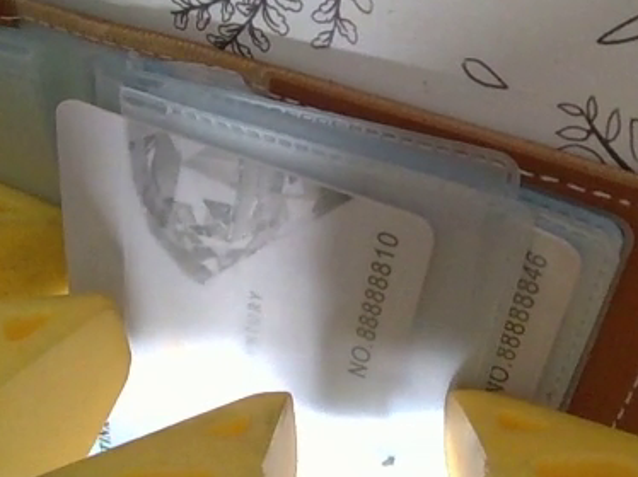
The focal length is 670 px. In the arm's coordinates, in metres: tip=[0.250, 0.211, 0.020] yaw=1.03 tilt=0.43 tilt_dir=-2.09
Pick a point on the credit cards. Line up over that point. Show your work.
Credit cards: pixel (362, 287)
Spot straight below the gripper: (381, 409)
Offset right in the image ≈ -0.002 m
Offset up in the image ≈ 0.021 m
Image right, in the arm's axes = (cos(yaw), sin(yaw)) = (cos(1.03), sin(1.03)) = (0.515, 0.857)
Image up, in the arm's axes = (-sin(yaw), cos(yaw)) = (-0.857, 0.515)
Move = offset right × image right + offset up × image up = -0.002 × (0.515, 0.857) + 0.021 × (-0.857, 0.515) = (-0.019, 0.009) m
New position = tip + move = (0.250, 0.211) + (-0.019, 0.009) = (0.231, 0.220) m
Length of the move = √((-0.019)² + 0.009²) = 0.021 m
Lined up already (within 0.02 m)? 0.021 ≥ 0.02, so no
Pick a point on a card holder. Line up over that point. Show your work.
Card holder: pixel (635, 252)
Spot straight below the gripper: (381, 409)
Offset right in the image ≈ 0.029 m
Offset up in the image ≈ 0.031 m
Image right, in the arm's axes = (cos(yaw), sin(yaw)) = (cos(1.03), sin(1.03)) = (0.515, 0.857)
Image up, in the arm's axes = (-sin(yaw), cos(yaw)) = (-0.857, 0.515)
Move = offset right × image right + offset up × image up = 0.029 × (0.515, 0.857) + 0.031 × (-0.857, 0.515) = (-0.012, 0.041) m
New position = tip + move = (0.250, 0.211) + (-0.012, 0.041) = (0.238, 0.252) m
Length of the move = √((-0.012)² + 0.041²) = 0.043 m
Lined up already (within 0.02 m)? 0.043 ≥ 0.02, so no
